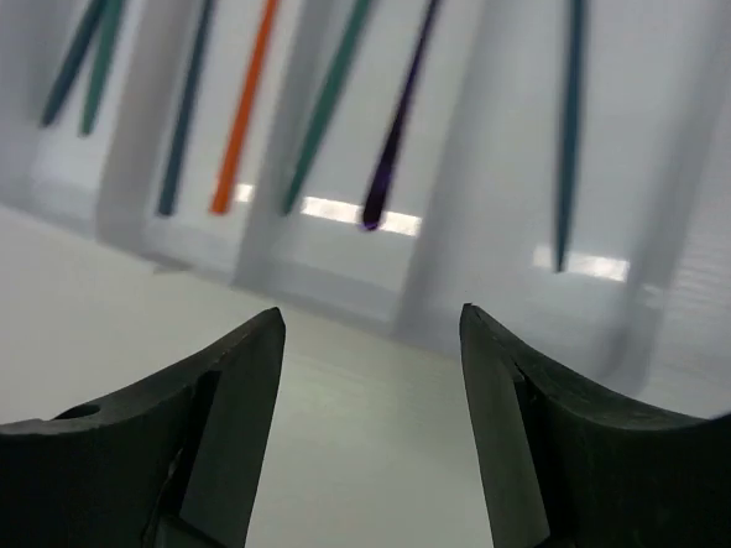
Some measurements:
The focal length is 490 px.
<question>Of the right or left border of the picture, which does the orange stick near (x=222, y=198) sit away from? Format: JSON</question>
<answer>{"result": "right"}</answer>
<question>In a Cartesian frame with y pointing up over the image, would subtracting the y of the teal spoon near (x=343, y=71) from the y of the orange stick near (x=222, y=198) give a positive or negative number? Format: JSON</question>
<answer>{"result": "negative"}</answer>
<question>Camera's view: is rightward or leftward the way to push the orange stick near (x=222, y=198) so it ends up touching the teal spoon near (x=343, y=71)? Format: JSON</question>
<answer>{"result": "rightward"}</answer>
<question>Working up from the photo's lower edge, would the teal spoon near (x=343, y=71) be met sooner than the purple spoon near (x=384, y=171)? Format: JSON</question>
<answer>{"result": "no"}</answer>
